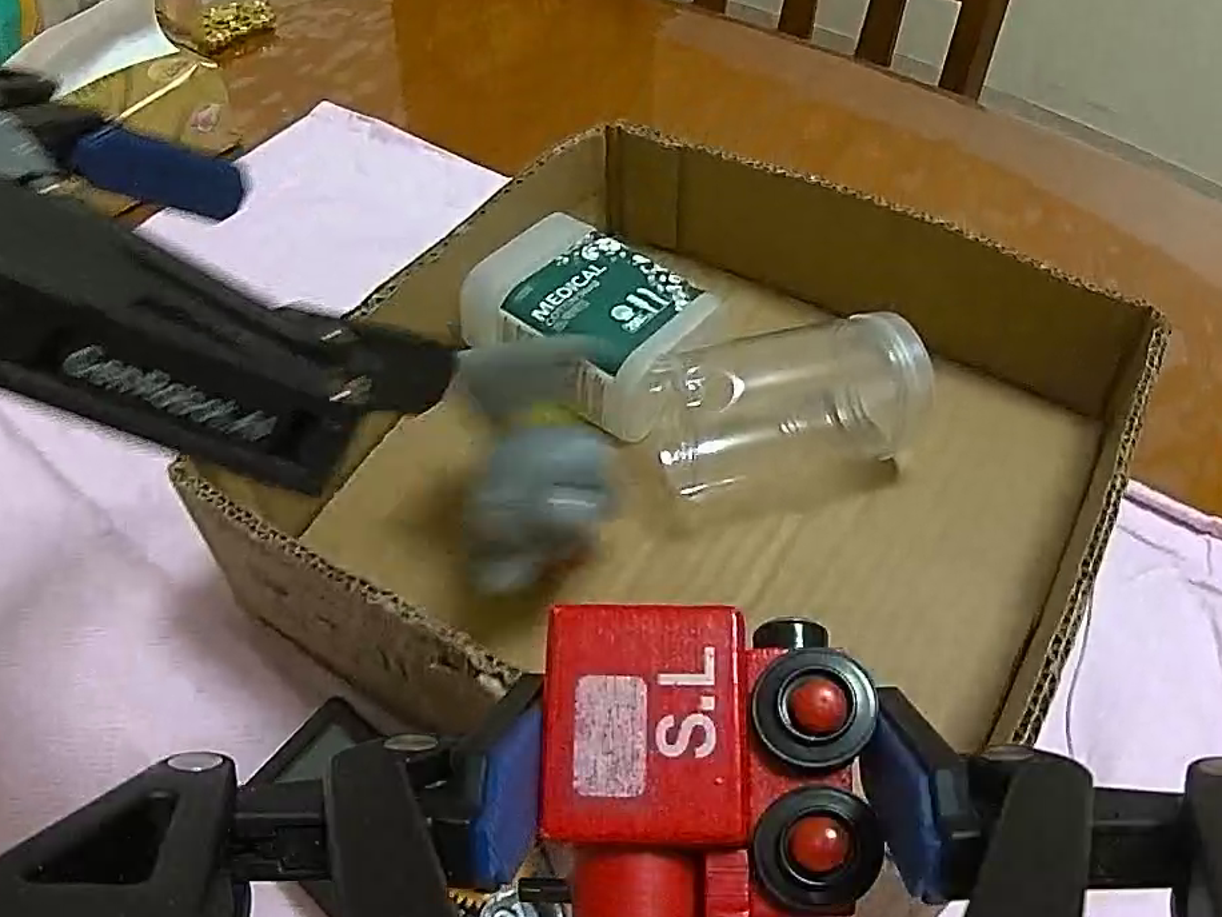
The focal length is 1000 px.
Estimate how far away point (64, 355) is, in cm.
12.2
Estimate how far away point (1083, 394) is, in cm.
39.1
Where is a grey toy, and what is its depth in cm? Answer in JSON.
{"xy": [542, 501], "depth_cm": 28.9}
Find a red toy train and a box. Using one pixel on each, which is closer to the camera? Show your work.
Red toy train: pixel (705, 802), depth ≈ 11.9 cm
Box: pixel (949, 573), depth ≈ 34.0 cm
Comparison: 11.9 < 34.0
Closer to the camera: red toy train
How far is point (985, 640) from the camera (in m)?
0.317
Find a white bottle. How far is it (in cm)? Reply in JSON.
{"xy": [563, 278], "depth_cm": 36.1}
